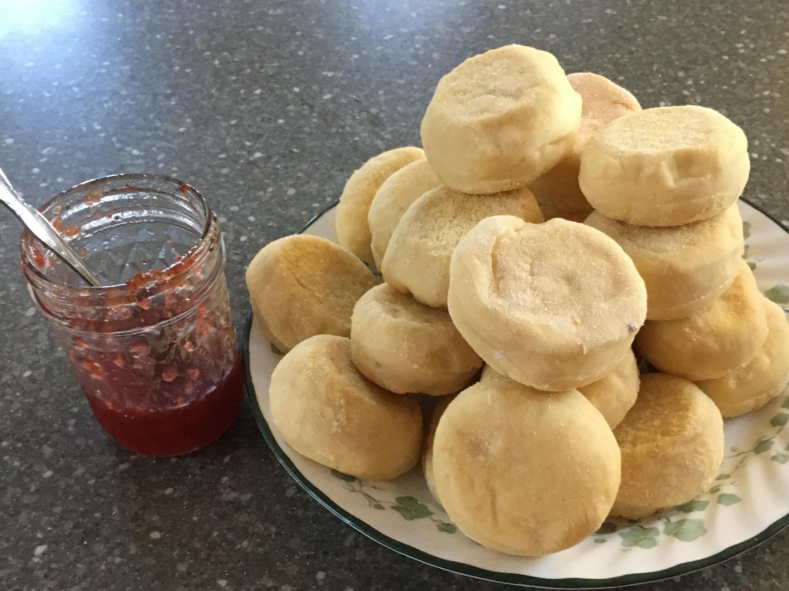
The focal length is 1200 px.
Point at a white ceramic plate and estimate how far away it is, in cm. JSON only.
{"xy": [678, 535], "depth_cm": 44.1}
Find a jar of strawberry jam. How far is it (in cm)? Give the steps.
Location: (143, 310)
Endpoints: (103, 179), (188, 451)
Apparent size = √((188 - 103)² + (451 - 179)²) = 285 px
True size ≈ 11.3 cm
Depth = focal length × true size / apparent size = 1200 × 11.3 / 285 = 47.6 cm
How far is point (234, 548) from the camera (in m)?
0.47
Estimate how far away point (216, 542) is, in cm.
46.7
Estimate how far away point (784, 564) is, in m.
0.46
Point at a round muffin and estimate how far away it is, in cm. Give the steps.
Location: (545, 300)
Endpoints: (451, 264), (634, 334)
Apparent size = √((634 - 451)² + (334 - 264)²) = 196 px
True size ≈ 6.8 cm
Depth = focal length × true size / apparent size = 1200 × 6.8 / 196 = 41.6 cm
